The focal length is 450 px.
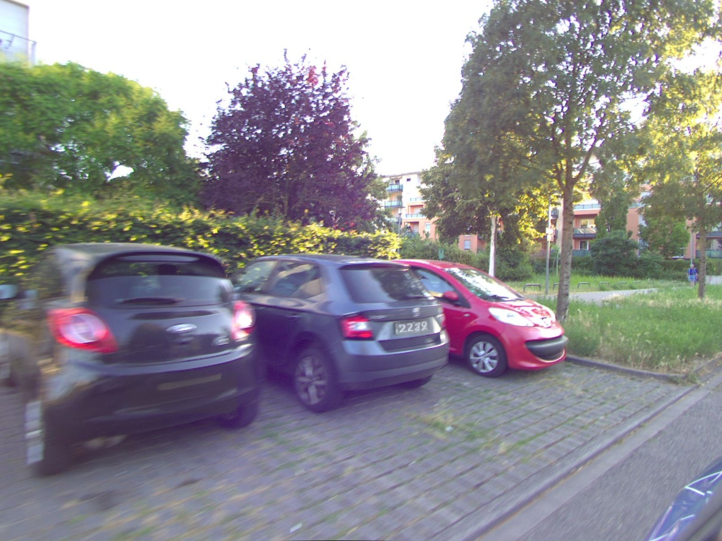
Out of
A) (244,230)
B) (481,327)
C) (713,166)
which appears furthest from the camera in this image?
(713,166)

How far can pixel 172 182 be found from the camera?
12271 millimetres

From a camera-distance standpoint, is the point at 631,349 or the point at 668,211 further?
the point at 668,211

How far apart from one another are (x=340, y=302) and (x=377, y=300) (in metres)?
0.36

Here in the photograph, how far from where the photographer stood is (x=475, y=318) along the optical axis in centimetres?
609

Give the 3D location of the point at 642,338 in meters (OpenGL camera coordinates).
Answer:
(4.23, -0.98, -6.97)

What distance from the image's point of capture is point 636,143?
23.8 feet

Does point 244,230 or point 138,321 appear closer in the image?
point 138,321

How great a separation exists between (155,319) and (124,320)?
0.62 feet

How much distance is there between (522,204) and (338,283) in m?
17.4

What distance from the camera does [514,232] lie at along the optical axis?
74.6 ft

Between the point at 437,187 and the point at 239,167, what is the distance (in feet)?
41.8

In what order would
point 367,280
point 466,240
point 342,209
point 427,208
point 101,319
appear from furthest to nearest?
point 466,240
point 427,208
point 342,209
point 367,280
point 101,319

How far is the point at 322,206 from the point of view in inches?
553

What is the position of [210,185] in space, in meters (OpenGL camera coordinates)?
(-4.52, 2.44, -13.18)

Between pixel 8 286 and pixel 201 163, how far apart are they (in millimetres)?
9665

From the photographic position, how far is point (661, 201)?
1751 centimetres

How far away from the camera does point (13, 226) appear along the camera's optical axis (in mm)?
7043

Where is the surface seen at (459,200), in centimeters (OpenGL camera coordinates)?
(465, 317, -2144)

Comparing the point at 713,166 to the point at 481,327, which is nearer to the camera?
the point at 481,327

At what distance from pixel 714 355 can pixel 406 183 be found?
73.5 meters

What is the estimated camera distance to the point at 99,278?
297cm

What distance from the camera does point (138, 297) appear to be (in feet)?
9.54
